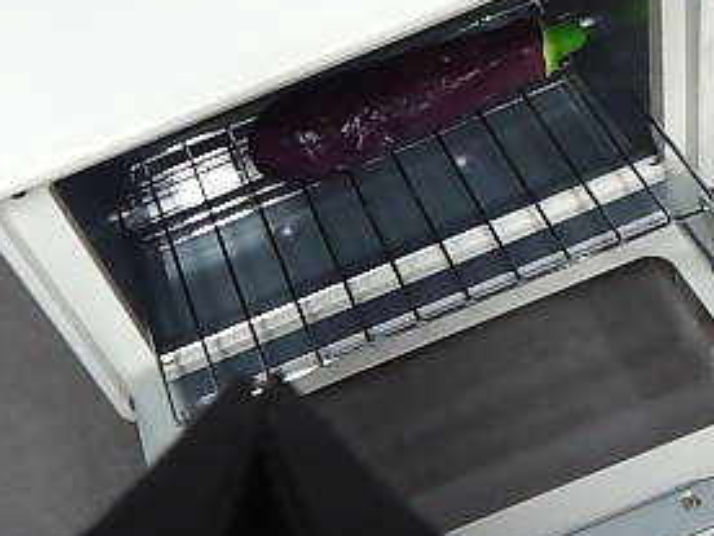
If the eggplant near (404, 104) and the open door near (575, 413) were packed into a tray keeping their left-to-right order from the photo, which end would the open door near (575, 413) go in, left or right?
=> Right
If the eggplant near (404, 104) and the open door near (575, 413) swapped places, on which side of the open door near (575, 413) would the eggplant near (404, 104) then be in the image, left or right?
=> Right
